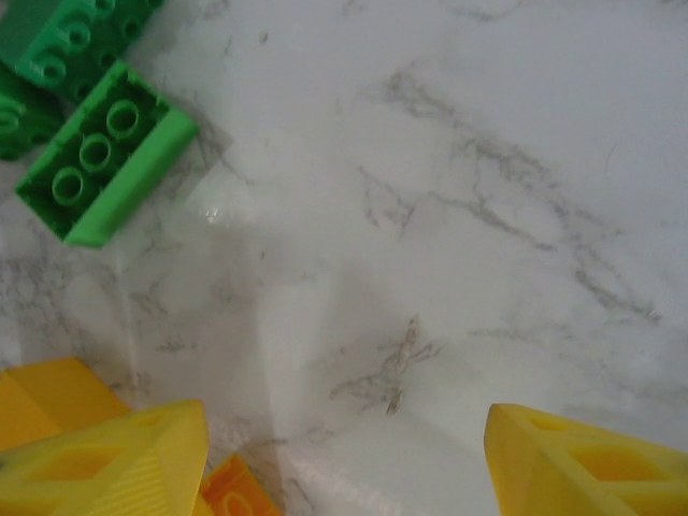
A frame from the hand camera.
If the image were mirrored left-to-right, which side would the upside-down green lego at column 108, row 151 be on relative to the orange lego at column 237, row 489, left or right?
right
Does dragging the orange lego at column 237, row 489 leftward take it away from the middle of the image?
yes
With y growing downward, would a filter keeping objects whose y is smaller than the y of the orange lego at column 237, row 489 keep the upside-down green lego at column 108, row 151?
yes
Which side of the frame, left or right, holds the upside-down green lego at column 108, row 151?
left
